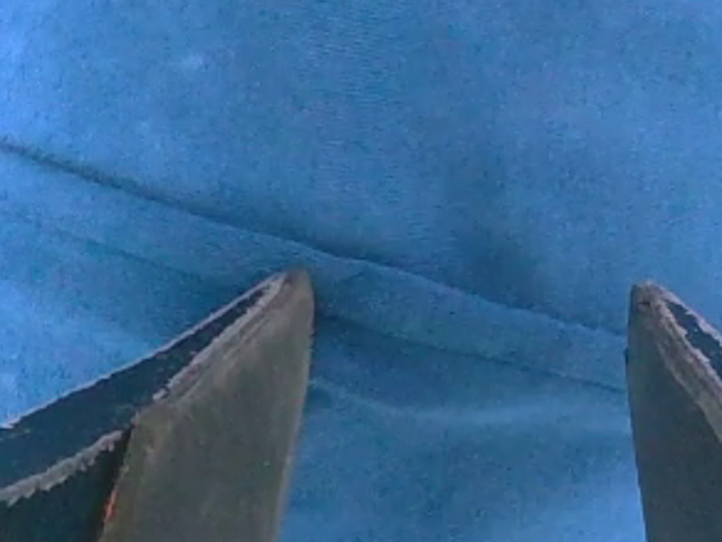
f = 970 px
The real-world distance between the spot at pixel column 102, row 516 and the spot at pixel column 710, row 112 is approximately 12.1cm.
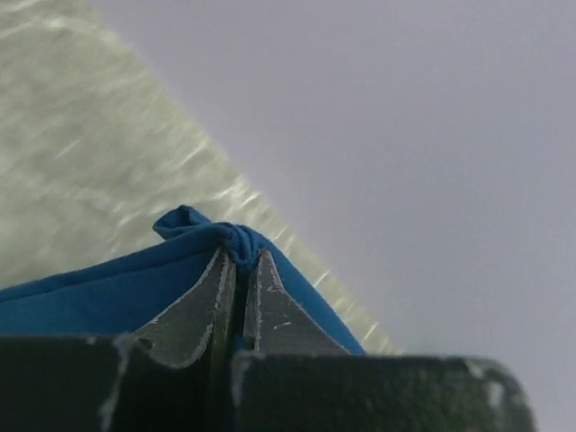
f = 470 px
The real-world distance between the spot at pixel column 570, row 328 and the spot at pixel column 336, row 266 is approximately 30.6cm.
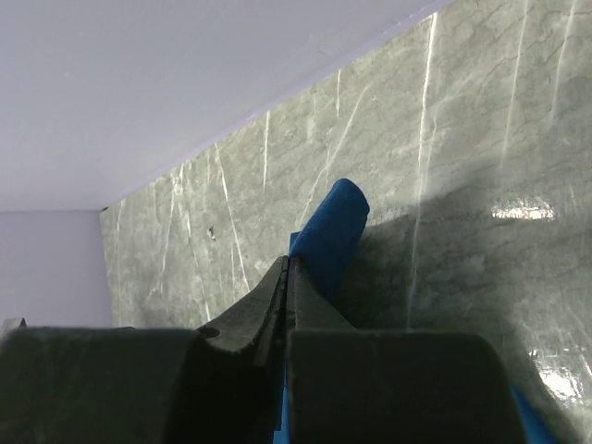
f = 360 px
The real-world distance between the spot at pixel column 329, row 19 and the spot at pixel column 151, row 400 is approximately 20.2cm.
